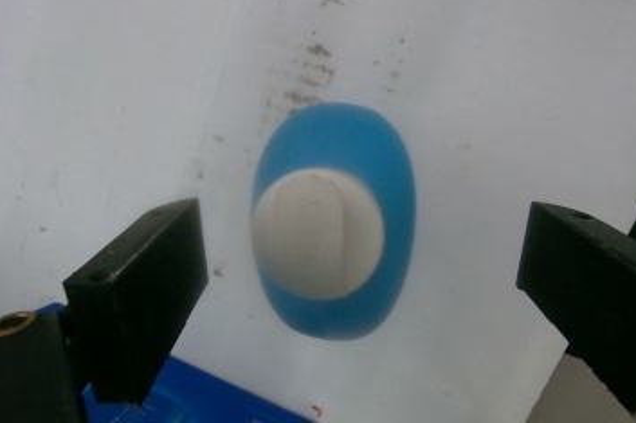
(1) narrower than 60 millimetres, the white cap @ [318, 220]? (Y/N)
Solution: Y
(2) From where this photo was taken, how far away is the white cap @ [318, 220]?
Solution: I'd say 3.3 inches.
